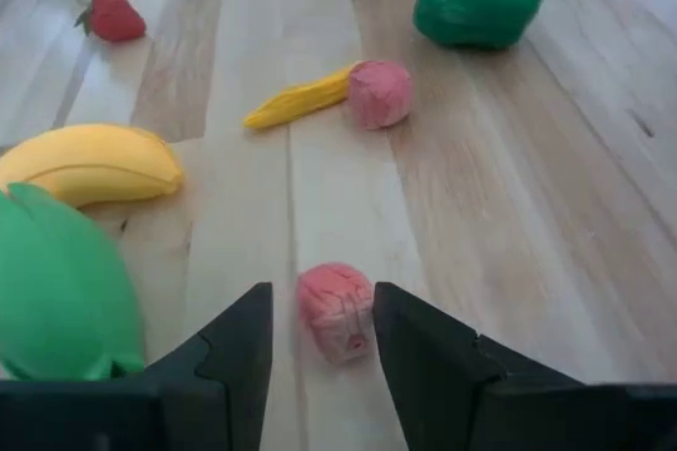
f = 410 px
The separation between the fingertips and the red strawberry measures 10.0 inches.
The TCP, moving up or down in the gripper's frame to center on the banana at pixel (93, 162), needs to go 0.9 inches up.
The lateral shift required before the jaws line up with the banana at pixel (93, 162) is 3.6 inches left.
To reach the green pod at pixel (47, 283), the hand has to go left.
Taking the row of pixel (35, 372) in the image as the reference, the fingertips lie above it.
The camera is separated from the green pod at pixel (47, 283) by 4.7 inches.
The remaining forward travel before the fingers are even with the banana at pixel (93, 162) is 2.8 inches.
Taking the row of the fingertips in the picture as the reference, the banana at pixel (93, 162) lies above it.
